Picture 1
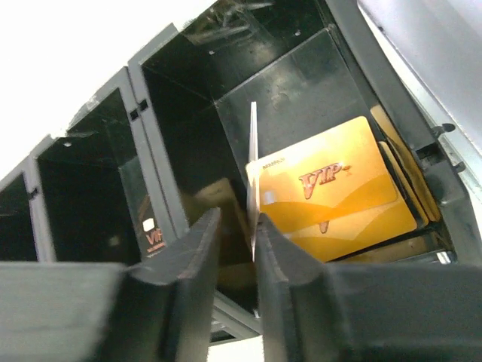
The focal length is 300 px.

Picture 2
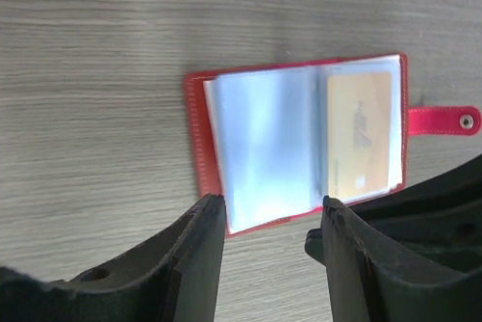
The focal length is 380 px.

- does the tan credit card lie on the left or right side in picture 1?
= right
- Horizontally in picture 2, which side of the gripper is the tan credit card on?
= right
